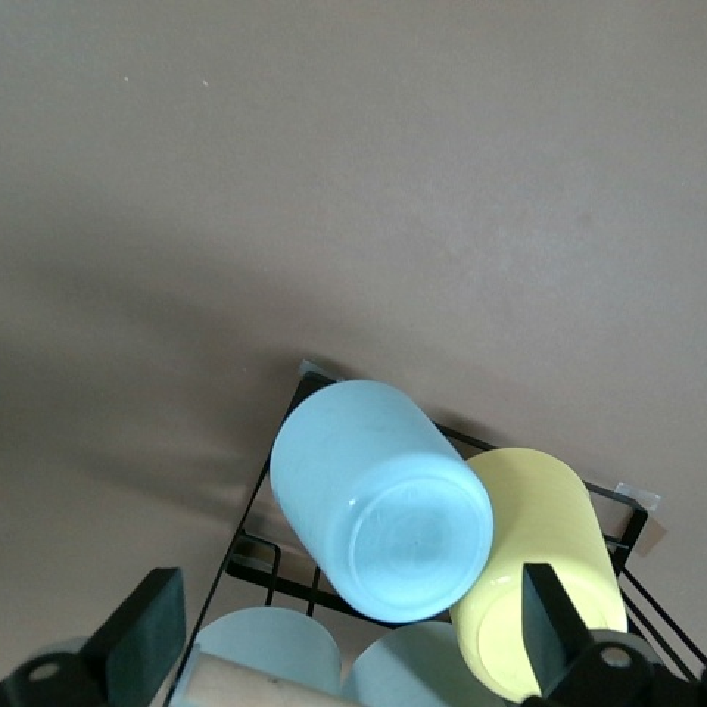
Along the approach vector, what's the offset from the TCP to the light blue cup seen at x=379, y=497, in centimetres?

2.2 centimetres

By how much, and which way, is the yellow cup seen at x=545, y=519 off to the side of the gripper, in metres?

0.071 metres right

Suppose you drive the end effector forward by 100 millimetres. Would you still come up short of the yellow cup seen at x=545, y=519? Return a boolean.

false

